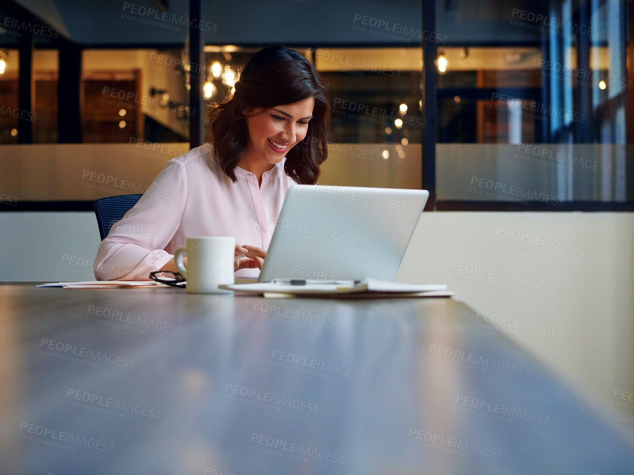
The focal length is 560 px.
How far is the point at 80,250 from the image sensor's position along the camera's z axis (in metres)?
2.88

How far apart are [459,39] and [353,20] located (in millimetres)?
843

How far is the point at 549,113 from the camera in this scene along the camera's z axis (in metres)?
3.53

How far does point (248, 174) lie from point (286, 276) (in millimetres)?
799

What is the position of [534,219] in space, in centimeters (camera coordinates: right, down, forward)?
(111, -9, 289)

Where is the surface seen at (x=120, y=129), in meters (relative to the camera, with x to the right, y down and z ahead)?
(-1.43, -0.79, 4.08)

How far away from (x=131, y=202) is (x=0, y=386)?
1805 millimetres

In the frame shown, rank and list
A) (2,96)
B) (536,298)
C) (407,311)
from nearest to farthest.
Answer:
(407,311) → (536,298) → (2,96)

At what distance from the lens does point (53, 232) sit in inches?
114

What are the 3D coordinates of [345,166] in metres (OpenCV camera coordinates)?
(0.17, -0.42, 3.36)

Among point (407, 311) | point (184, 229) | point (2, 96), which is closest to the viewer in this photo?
point (407, 311)

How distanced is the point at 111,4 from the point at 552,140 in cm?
329

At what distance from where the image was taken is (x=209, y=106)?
2.32 meters

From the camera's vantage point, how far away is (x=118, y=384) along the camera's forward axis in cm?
36

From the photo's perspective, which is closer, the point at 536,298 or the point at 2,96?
the point at 536,298

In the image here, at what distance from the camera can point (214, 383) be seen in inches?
14.5

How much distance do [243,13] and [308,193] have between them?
3.68 meters

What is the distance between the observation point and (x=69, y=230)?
2.90 m

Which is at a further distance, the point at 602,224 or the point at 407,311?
the point at 602,224

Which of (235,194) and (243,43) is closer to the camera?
(235,194)

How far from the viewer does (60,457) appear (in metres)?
0.24

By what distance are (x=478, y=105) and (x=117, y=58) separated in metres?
2.68

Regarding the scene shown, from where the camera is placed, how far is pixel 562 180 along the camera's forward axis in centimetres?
328
